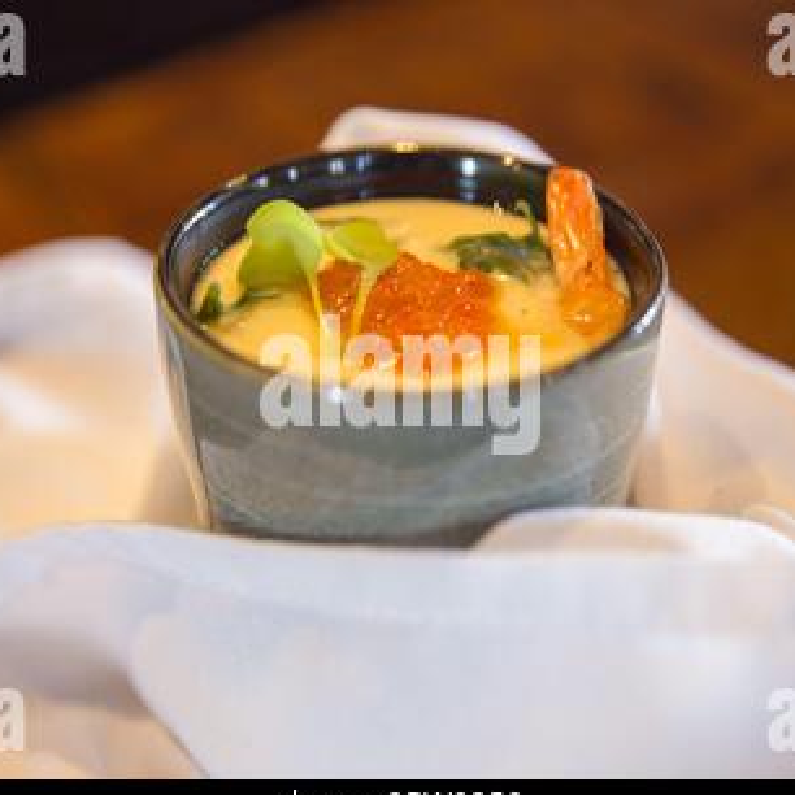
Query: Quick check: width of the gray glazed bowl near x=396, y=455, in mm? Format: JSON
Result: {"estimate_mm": 83}
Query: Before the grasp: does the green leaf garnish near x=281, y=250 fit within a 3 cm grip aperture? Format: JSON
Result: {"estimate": true}
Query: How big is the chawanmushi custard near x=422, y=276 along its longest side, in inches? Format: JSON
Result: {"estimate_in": 3}
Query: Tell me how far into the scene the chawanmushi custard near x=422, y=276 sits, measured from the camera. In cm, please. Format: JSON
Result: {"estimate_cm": 39}
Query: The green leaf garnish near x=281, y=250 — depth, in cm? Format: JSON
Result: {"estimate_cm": 39}
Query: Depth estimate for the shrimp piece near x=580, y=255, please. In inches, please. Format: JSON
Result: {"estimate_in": 16}
